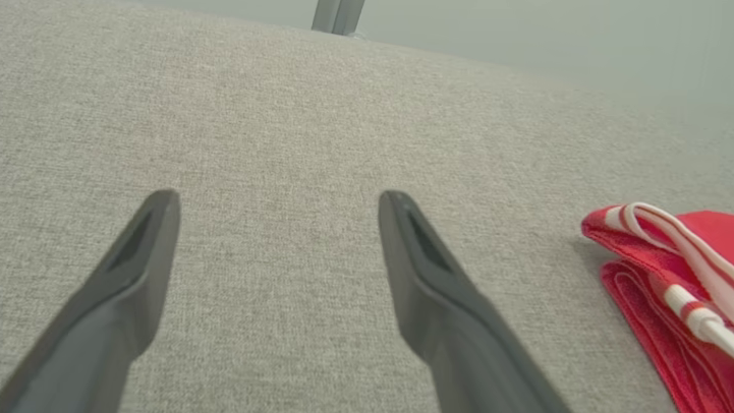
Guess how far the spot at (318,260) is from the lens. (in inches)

8.0 in

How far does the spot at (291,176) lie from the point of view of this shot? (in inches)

9.2 in

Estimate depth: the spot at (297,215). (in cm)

21.8 cm

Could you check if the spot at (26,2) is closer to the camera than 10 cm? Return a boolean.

false

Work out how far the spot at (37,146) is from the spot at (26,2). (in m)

0.175 m

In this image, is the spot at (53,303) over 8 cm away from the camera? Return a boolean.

true

